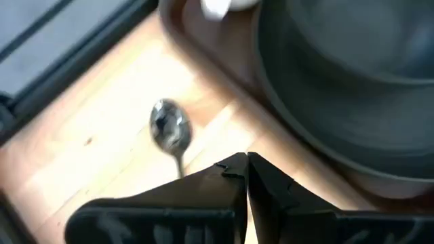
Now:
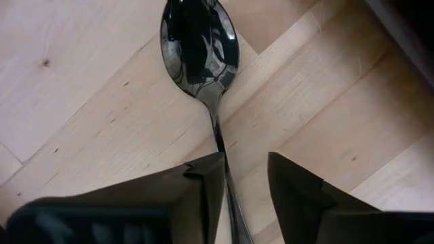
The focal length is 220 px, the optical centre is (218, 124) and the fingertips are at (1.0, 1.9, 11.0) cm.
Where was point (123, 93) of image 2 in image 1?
[130, 154]
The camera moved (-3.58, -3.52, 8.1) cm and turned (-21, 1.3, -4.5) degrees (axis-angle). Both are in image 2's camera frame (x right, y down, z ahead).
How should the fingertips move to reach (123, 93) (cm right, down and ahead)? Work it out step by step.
In image 1: (130, 154)
Lens distortion: small
Corrected for the turn = (130, 154) rotated by (21, -1.3, 4.5) degrees = (123, 65)
Parallax in y = 65 - 93 = -28 px
Pixels from centre = 65 - 124 = -59 px
Depth = (focal length · move down - pixels from centre · move ahead) / parallax = (220 · (-3.52) - (-59) · 8.1) / (-28) = (-774.4 - (-477.9)) / (-28) = -296.5 / (-28) = 10.6 cm
Right of the camera = (x - centre x) · depth / focal length = (123 - 218) · 10.6 / 220 = -4.6 cm
Down from the camera = (y - centre y) · depth / focal length = (93 - 124) · 10.6 / 220 = -1.5 cm
Offset = (right, down, depth) - fingertips = (-4.6, -1.5, 10.6) - (1.0, 1.9, 11.0) = (-5.6, -3.4, -0.4) cm
Would the fingertips close on that exact spot? no
